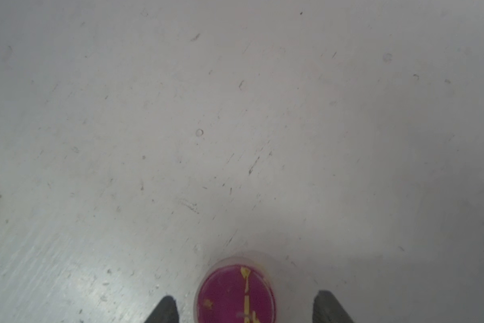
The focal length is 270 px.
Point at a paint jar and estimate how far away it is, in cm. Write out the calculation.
Location: (234, 303)
Edges: (194, 306), (276, 306)
Apparent size = 276 - 194 = 82 px
Real size ~ 3.2 cm
Distance = focal length * real size / apparent size = 270 * 3.2 / 82 = 10.5 cm
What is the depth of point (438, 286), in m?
0.114
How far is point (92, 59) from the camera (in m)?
0.140
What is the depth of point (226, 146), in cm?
12.8
